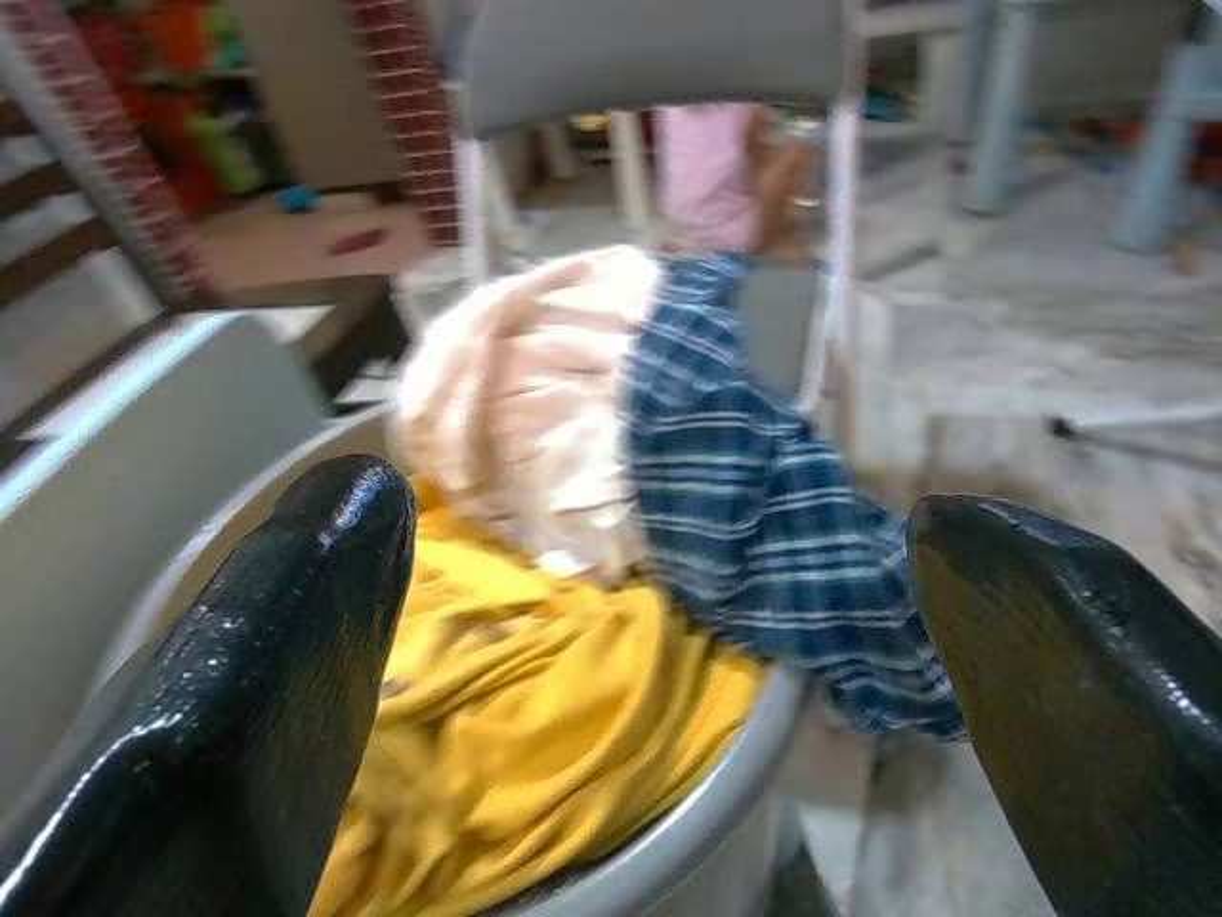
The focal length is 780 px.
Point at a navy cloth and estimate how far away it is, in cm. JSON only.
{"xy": [770, 549], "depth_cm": 27.6}
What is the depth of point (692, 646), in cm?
29.1
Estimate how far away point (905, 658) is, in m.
0.253
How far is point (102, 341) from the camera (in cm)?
98.3
